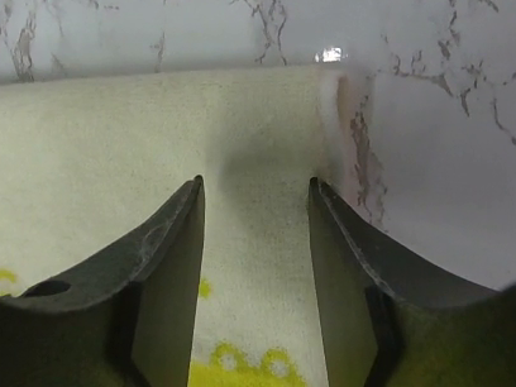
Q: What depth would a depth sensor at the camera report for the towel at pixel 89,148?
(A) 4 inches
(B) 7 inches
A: (B)
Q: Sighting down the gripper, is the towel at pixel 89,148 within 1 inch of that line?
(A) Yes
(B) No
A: (B)
